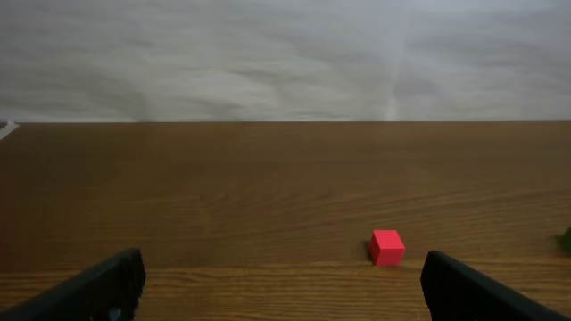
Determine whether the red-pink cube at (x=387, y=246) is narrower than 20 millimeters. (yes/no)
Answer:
no
